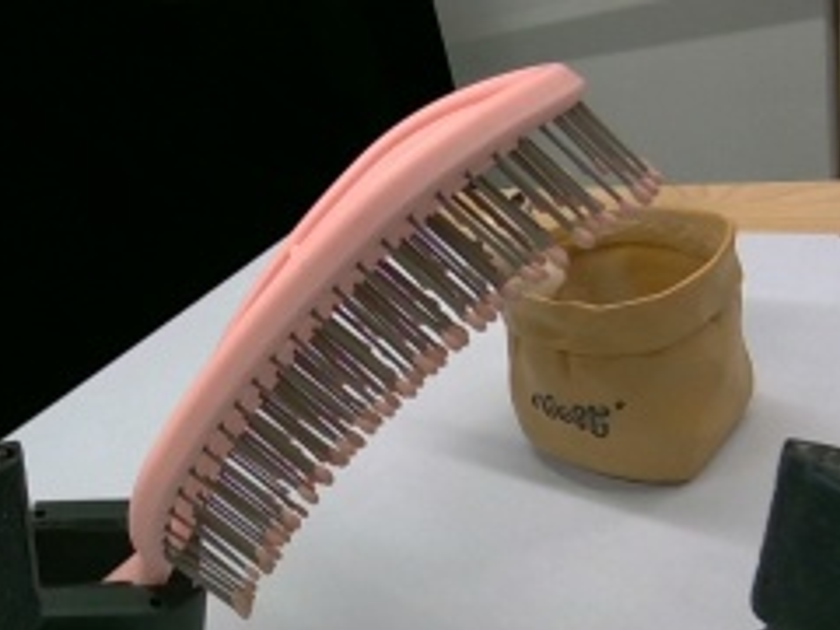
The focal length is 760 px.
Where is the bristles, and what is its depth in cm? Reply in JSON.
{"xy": [407, 334], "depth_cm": 12.6}
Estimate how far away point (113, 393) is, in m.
0.518
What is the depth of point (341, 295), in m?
0.120
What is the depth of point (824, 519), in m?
0.083
